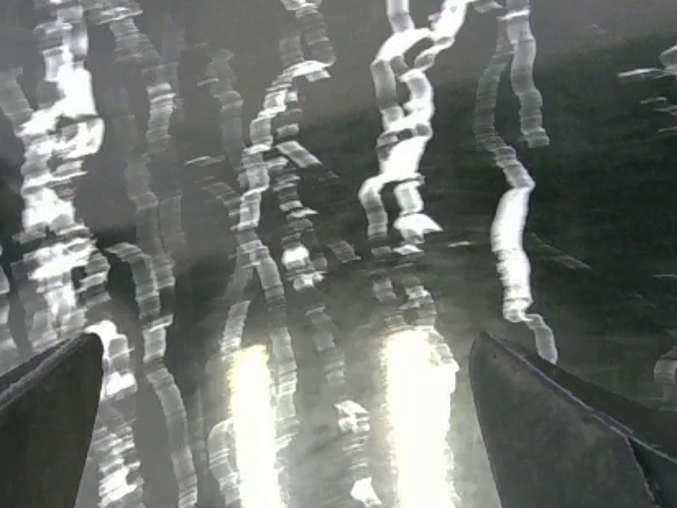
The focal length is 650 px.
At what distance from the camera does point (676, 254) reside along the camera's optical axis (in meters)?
0.216

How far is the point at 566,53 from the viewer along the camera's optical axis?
0.230 meters

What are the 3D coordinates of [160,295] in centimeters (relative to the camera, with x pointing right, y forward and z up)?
(-9.2, 32.7, -2.1)

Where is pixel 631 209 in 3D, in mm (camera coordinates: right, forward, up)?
(98, 222, 15)

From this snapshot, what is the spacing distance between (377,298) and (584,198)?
88 millimetres

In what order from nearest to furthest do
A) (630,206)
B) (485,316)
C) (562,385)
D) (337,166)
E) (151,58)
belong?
(562,385) < (630,206) < (485,316) < (337,166) < (151,58)

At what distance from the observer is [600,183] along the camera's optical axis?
22.6cm

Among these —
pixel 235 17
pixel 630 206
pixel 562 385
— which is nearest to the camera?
pixel 562 385

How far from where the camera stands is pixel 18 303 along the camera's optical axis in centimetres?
38.4

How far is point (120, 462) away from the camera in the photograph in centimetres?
34.6

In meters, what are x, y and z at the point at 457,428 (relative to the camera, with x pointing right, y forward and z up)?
(0.046, 0.253, -0.068)

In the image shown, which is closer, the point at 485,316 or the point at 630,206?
the point at 630,206

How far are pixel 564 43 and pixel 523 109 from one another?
0.025 meters

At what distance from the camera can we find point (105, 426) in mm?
350

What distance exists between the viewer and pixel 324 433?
0.283 m

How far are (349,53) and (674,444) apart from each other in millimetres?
217

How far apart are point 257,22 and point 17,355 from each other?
25.3 centimetres

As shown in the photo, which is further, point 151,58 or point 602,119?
point 151,58

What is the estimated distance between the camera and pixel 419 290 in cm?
25.9

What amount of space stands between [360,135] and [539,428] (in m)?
0.178

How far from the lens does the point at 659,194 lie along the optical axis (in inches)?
8.59

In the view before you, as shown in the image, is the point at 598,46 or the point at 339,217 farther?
the point at 339,217

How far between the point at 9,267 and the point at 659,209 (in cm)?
35.6
